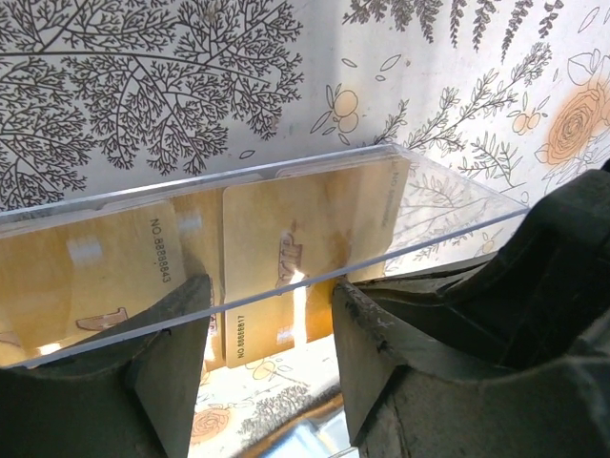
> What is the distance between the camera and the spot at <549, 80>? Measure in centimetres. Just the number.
20.1
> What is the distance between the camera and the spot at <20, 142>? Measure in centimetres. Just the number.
10.4
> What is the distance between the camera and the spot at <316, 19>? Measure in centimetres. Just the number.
12.9
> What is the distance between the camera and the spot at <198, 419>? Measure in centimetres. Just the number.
20.1
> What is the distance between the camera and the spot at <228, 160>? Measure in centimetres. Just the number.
13.8
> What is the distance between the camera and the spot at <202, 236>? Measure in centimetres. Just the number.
13.7
